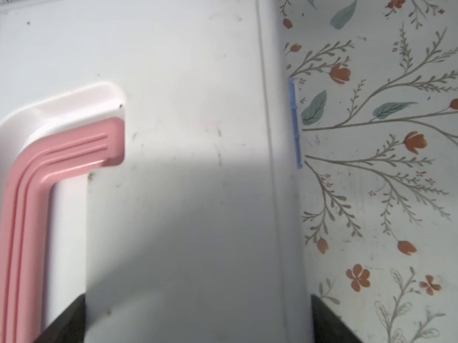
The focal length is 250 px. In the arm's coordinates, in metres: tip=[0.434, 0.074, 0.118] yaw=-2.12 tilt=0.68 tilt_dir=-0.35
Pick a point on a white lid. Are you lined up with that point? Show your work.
White lid: pixel (184, 85)
Going straight down, the gripper lands at: (219, 263)
Gap right in the image ~ -0.001 m
Gap up in the image ~ 0.074 m
Image right, in the arm's axes = (cos(yaw), sin(yaw)) = (cos(-2.12), sin(-2.12)) = (-0.522, -0.853)
Image up, in the arm's axes = (-sin(yaw), cos(yaw)) = (0.853, -0.522)
Move = gap right * image right + gap up * image up = -0.001 * (-0.522, -0.853) + 0.074 * (0.853, -0.522) = (0.064, -0.038) m
New position = tip + move = (0.434, 0.074) + (0.064, -0.038) = (0.498, 0.036) m
Distance to move = sqrt(0.064**2 + (-0.038)**2) = 0.074 m
Lined up (within 0.02 m)? 0.074 >= 0.02, so no
